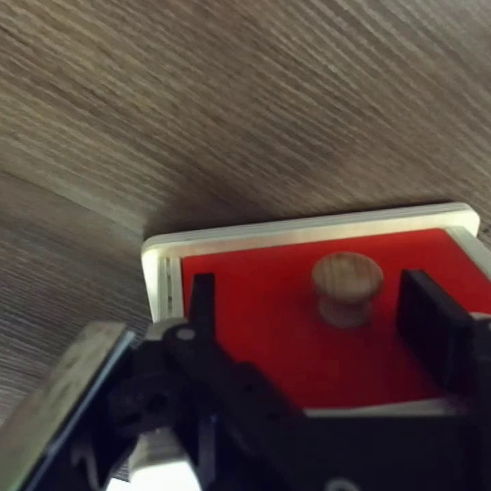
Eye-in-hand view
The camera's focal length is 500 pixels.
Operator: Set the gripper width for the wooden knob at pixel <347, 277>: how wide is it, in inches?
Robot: 0.8 in
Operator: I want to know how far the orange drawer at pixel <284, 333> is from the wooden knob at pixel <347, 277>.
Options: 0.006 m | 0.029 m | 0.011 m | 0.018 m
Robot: 0.029 m
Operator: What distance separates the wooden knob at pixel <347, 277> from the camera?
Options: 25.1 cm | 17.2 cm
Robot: 17.2 cm
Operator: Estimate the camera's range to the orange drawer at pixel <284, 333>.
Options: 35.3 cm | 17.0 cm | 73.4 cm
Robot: 17.0 cm
